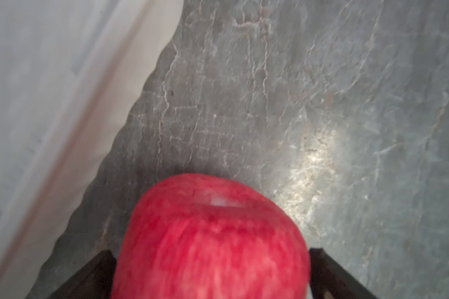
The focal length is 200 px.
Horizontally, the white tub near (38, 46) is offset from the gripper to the left.
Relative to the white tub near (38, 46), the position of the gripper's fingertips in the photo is lower.
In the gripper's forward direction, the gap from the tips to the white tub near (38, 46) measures 5.9cm.
